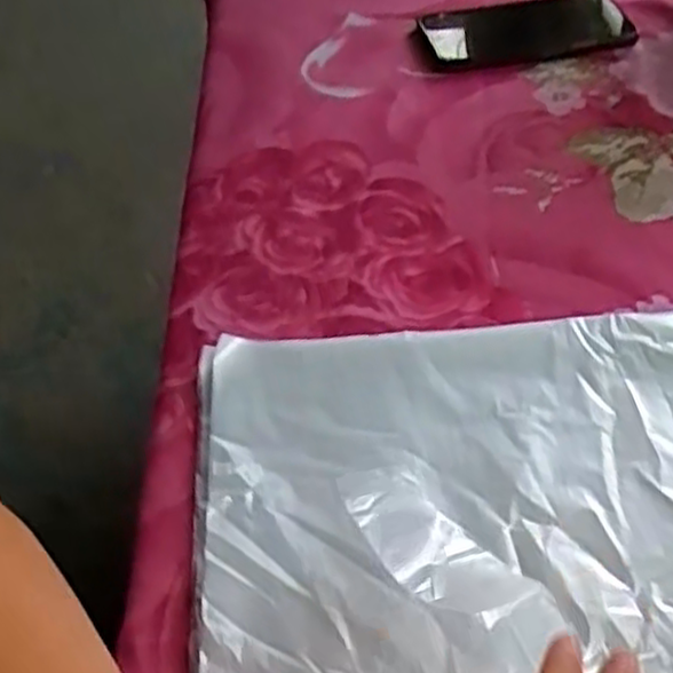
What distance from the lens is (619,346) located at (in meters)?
0.461

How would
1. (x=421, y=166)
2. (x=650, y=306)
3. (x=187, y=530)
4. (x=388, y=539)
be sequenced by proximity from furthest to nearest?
1. (x=421, y=166)
2. (x=650, y=306)
3. (x=187, y=530)
4. (x=388, y=539)

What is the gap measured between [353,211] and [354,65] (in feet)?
0.474

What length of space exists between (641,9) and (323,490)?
0.472 meters

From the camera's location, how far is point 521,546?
0.394 metres

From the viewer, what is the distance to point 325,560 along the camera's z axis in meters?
0.394

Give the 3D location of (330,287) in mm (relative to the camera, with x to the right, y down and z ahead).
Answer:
(-4, -29, 509)

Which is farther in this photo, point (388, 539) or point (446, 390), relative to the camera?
point (446, 390)

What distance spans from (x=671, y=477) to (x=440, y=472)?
0.113 metres

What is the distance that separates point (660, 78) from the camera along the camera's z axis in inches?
23.89

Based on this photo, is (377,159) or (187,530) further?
(377,159)

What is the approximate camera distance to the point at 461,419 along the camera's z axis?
0.438m

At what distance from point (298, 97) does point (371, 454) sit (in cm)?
30.8

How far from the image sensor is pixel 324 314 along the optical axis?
1.616 feet

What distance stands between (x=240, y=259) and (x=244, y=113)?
146mm

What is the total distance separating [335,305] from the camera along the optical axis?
0.497m

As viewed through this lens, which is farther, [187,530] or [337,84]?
[337,84]

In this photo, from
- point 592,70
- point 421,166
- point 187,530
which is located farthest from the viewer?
point 592,70

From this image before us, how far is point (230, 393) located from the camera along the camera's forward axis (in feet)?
1.509

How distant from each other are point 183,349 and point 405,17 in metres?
0.343

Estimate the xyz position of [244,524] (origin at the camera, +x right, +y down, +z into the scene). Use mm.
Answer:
(-44, 91, 410)

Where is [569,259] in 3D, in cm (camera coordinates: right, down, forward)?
(14.1, -4.7, 51.4)

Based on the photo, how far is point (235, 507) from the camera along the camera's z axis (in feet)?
1.357
